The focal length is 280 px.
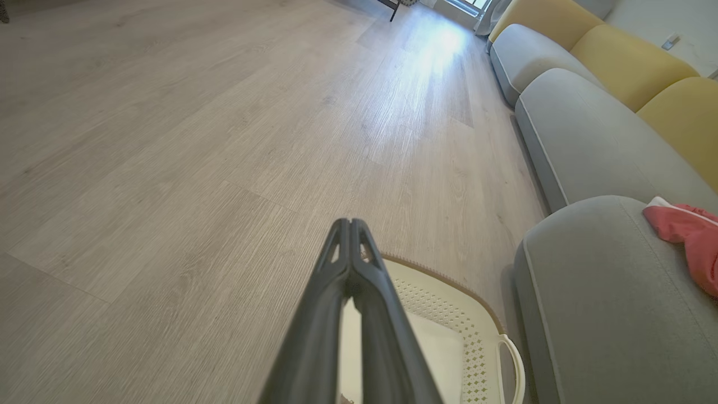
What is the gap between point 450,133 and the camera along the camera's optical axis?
121.6 centimetres

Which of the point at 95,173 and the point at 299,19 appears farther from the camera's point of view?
the point at 299,19

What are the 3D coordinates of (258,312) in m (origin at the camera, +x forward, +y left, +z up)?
(0.483, 0.173, -0.211)

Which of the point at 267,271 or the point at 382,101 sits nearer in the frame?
the point at 267,271

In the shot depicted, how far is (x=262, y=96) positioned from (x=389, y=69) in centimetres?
80.5

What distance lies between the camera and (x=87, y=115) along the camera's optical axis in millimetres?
619

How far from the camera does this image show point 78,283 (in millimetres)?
415

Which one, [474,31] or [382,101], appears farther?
[474,31]

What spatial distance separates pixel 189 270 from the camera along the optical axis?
488mm

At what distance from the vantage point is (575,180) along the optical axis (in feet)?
3.088

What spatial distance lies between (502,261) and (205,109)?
95.4 cm

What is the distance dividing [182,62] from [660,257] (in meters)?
1.273

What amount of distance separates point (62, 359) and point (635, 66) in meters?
2.667

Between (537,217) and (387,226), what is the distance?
0.661 m

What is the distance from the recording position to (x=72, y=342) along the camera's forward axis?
0.368 m

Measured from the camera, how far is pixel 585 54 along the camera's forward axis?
6.862ft

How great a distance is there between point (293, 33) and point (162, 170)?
1.025 meters

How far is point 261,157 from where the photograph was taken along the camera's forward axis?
72.3cm

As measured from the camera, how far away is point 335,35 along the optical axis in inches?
59.11

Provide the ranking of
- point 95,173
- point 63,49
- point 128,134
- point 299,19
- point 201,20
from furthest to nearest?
point 299,19, point 201,20, point 63,49, point 128,134, point 95,173

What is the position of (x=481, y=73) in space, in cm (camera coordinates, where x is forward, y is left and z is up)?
(207.2, -95.6, 91.4)

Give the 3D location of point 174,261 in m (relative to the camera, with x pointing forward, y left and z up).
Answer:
(0.488, 0.327, -0.123)

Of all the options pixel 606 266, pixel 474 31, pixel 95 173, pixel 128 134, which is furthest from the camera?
pixel 474 31
